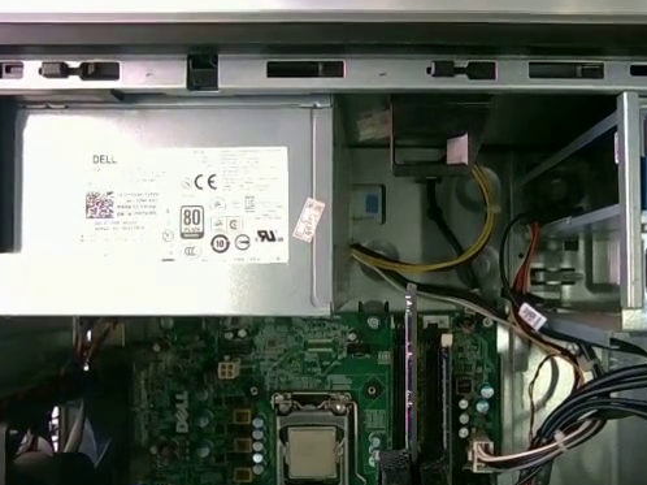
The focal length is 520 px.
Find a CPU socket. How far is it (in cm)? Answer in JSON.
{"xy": [316, 424], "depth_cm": 32.3}
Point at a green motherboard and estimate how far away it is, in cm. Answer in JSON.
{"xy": [264, 415], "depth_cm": 32.5}
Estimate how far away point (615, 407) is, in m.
0.250
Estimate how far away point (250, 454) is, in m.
0.325
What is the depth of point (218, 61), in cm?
17.9
